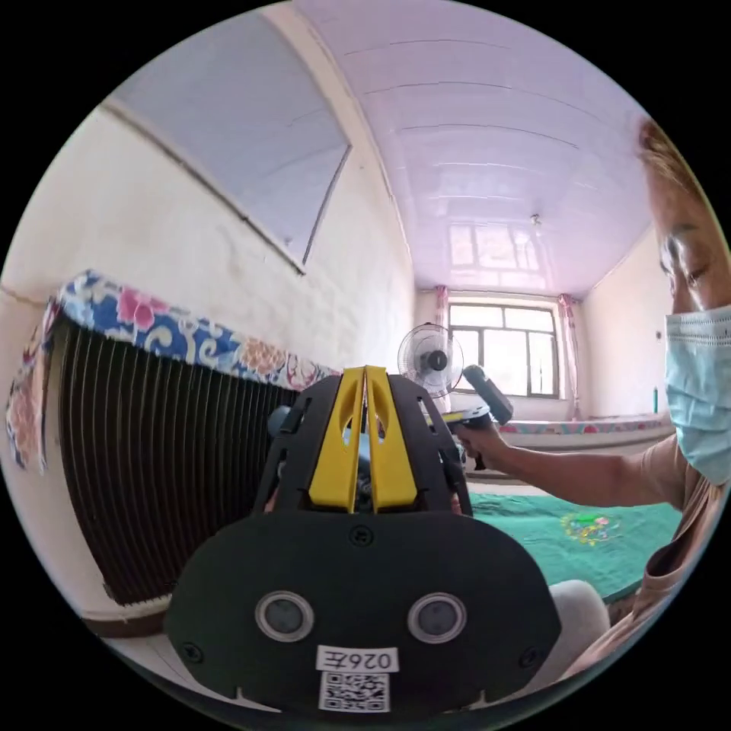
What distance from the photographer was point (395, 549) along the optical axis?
0.044 m

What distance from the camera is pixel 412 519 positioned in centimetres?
5.1

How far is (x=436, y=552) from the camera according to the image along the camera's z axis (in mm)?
43

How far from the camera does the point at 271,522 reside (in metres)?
0.048

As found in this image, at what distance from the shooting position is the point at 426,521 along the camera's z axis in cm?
5.0

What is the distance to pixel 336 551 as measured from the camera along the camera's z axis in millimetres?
43

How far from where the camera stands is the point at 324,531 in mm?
48

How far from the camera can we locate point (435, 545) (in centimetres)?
4.4

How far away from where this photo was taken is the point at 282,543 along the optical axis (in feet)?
0.143
